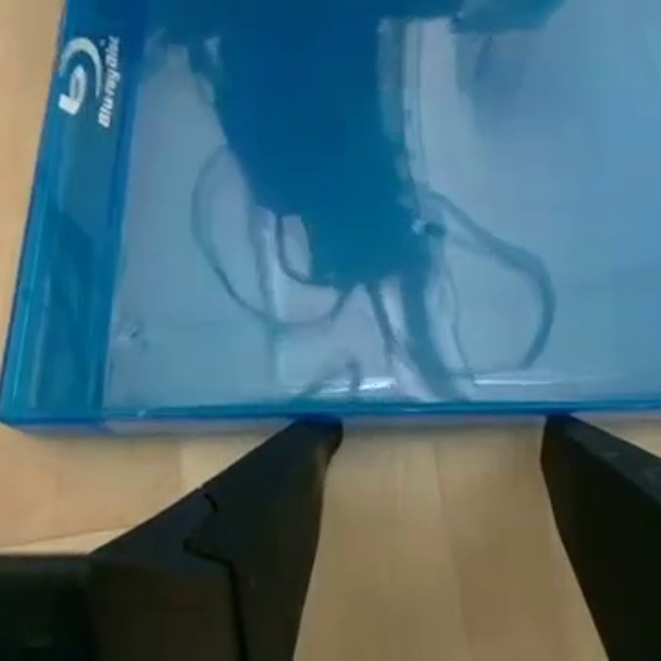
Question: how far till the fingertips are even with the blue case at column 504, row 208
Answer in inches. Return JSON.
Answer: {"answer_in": 1.6}

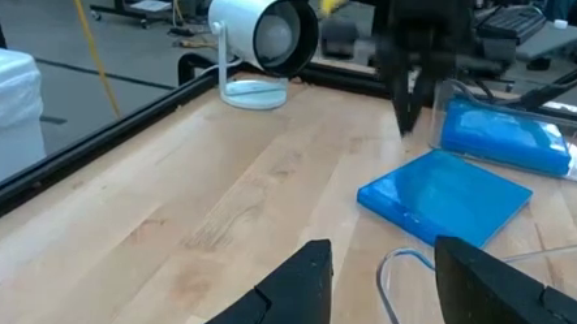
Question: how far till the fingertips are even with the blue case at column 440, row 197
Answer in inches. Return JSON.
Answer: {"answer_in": 13.3}

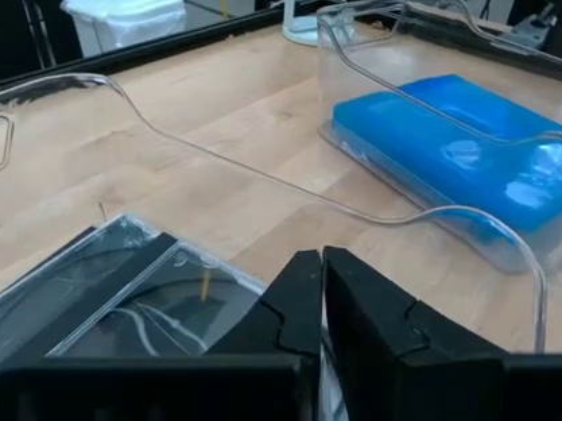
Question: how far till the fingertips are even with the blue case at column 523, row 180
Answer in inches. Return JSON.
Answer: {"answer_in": 7.2}

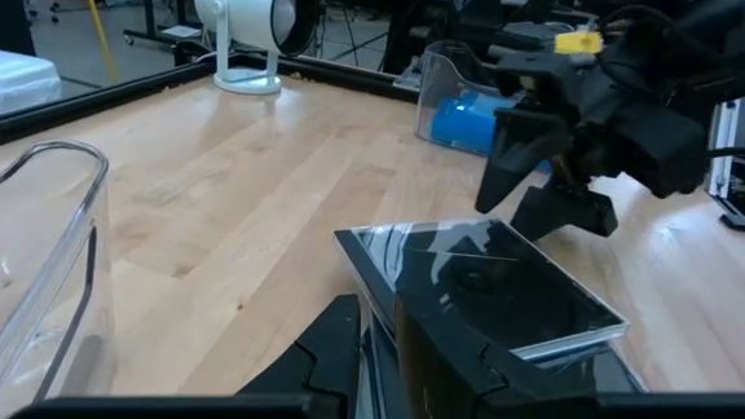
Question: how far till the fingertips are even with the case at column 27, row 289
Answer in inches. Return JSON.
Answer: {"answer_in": 4.9}

